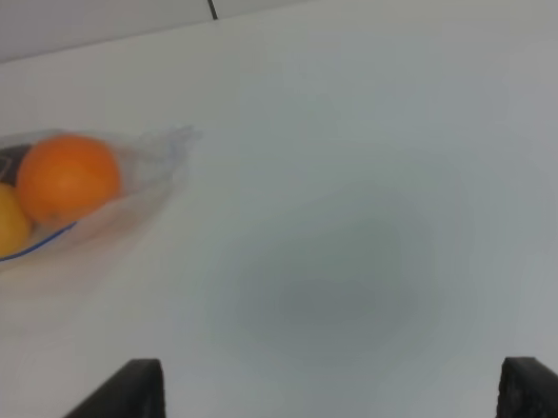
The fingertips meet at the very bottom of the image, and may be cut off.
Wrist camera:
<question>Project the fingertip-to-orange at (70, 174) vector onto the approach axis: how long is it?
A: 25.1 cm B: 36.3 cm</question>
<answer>B</answer>
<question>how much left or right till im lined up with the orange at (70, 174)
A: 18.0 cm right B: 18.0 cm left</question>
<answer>B</answer>
